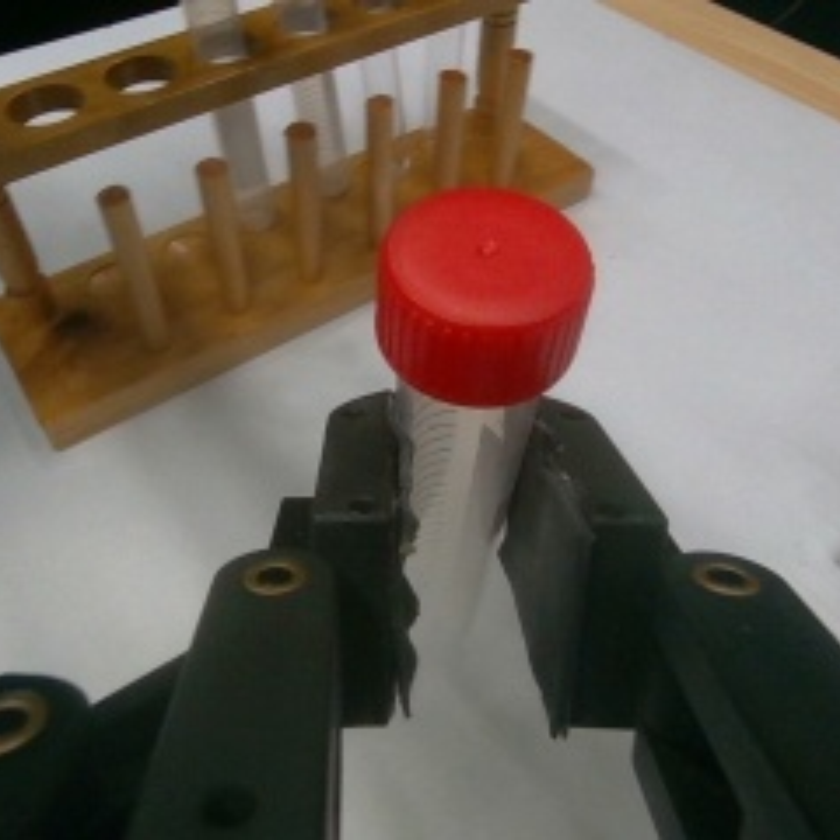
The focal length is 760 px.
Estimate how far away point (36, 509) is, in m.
0.23
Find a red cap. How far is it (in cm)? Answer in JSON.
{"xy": [488, 260], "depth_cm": 6.0}
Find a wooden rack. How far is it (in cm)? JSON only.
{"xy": [120, 327], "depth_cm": 26.2}
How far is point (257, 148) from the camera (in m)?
0.27
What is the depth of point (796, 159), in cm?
34.8
